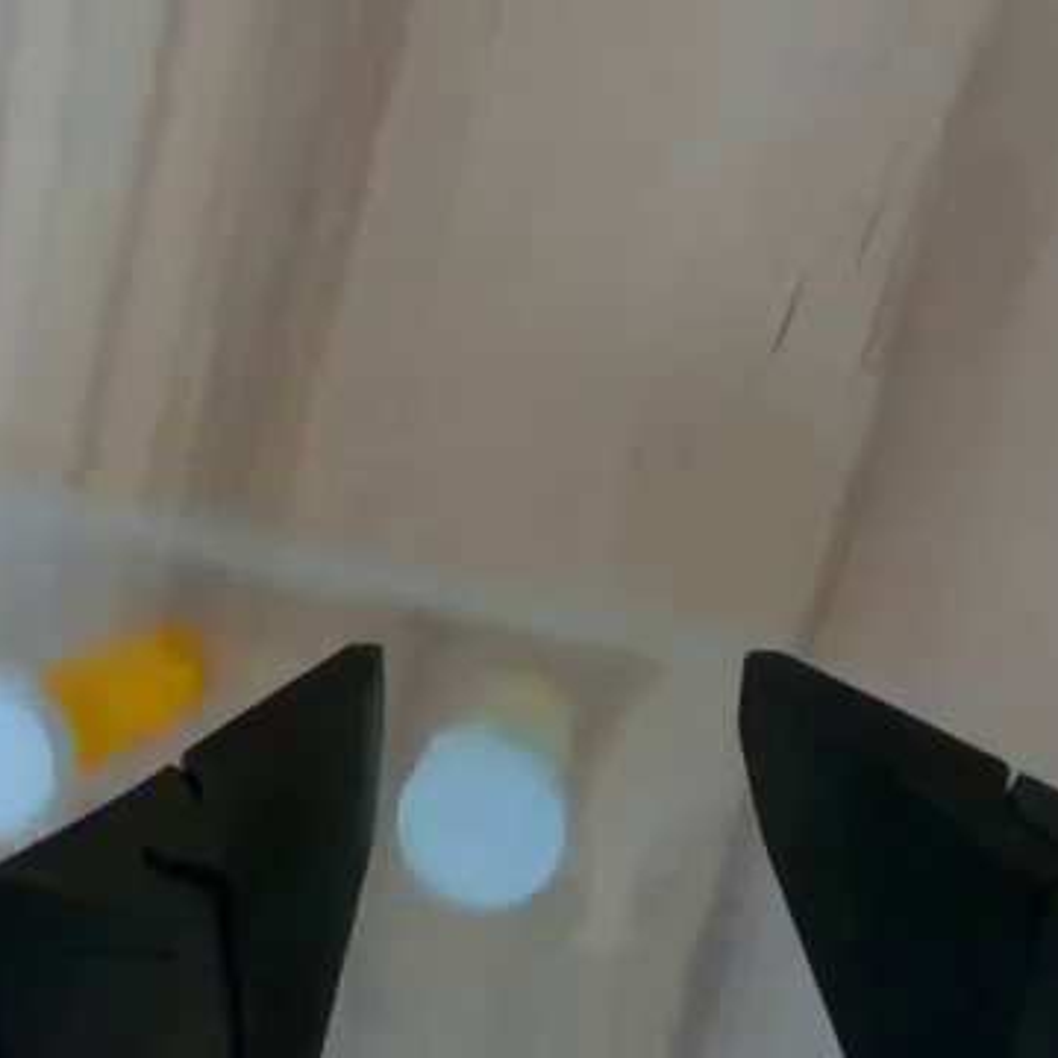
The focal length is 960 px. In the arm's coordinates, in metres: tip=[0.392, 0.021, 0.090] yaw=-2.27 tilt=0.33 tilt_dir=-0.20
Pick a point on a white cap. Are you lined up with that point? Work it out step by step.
White cap: pixel (480, 797)
Going straight down, the gripper lands at: (614, 602)
Gap right in the picture ≈ -0.017 m
Gap up in the picture ≈ -0.021 m
Picture right, in the arm's axes = (cos(yaw), sin(yaw)) = (cos(-2.27), sin(-2.27)) = (-0.644, -0.765)
Picture up, in the arm's axes = (-sin(yaw), cos(yaw)) = (0.765, -0.644)
Move = gap right · picture right + gap up · picture up = -0.017 · (-0.644, -0.765) + (-0.021) · (0.765, -0.644) = (-0.005, 0.027) m
Target = tip + move = (0.392, 0.021) + (-0.005, 0.027) = (0.387, 0.048) m
Distance to move = √((-0.005)² + 0.027²) = 0.027 m
Lined up (within 0.02 m)? 0.027 ≥ 0.02, so no
